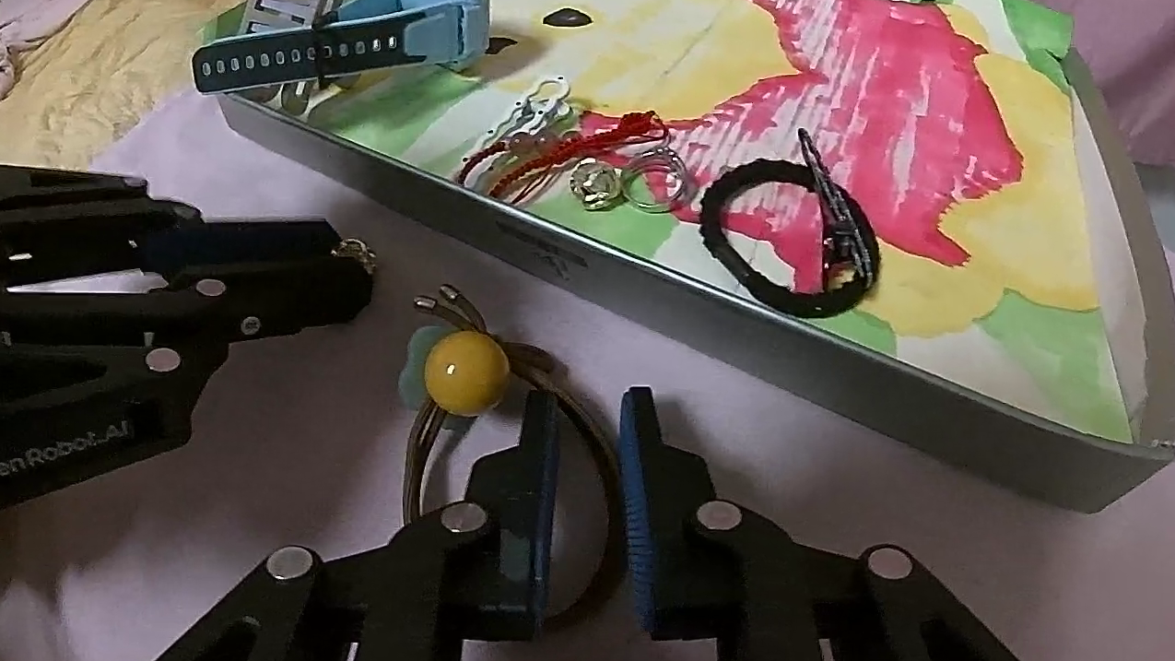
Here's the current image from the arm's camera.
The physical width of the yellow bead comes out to 1.8 cm.
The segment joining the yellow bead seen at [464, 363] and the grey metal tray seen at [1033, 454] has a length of 12.7 cm.
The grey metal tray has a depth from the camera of 8.9 cm.
